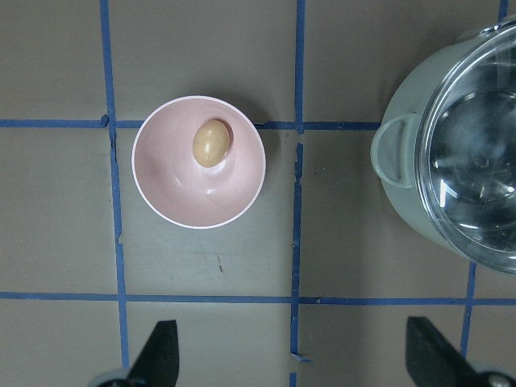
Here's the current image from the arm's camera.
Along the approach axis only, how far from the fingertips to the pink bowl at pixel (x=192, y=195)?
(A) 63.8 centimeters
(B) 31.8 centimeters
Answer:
(B) 31.8 centimeters
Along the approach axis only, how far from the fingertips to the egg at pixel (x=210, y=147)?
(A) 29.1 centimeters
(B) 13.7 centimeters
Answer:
(A) 29.1 centimeters
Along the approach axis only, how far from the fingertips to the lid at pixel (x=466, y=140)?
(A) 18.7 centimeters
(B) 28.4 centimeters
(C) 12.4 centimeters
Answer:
(B) 28.4 centimeters
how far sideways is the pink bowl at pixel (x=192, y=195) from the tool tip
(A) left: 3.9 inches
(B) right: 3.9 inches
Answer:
(A) left: 3.9 inches
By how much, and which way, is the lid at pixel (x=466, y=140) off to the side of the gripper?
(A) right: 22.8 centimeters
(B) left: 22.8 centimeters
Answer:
(A) right: 22.8 centimeters
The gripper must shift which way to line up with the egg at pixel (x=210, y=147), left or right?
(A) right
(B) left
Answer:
(B) left
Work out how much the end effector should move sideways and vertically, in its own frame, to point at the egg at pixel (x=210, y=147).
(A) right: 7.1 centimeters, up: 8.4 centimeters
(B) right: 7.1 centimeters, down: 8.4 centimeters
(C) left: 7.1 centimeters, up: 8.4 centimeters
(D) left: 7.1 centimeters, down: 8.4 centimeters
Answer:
(C) left: 7.1 centimeters, up: 8.4 centimeters
